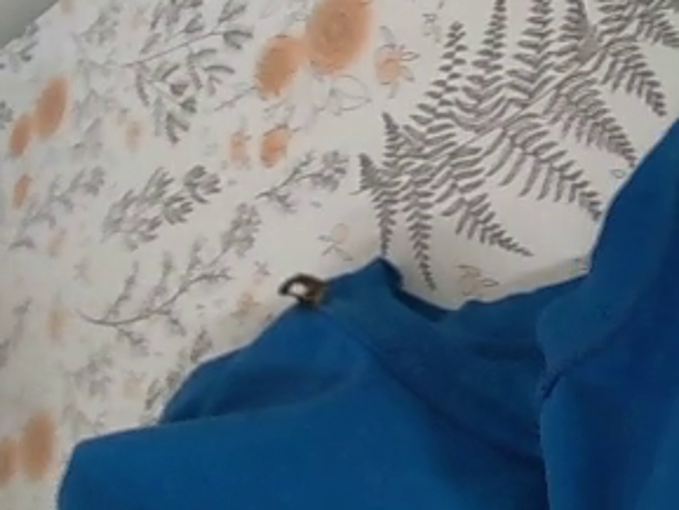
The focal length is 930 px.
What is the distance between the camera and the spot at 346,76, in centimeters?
Roughly 39.0 centimeters from the viewpoint.

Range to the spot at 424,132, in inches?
Maybe 13.7 inches.

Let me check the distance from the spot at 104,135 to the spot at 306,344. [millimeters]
The distance is about 265 millimeters.

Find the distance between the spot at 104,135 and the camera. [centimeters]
Depth: 54.4 centimeters.

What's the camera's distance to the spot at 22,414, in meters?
Close to 0.560 meters.

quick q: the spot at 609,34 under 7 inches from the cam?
No.

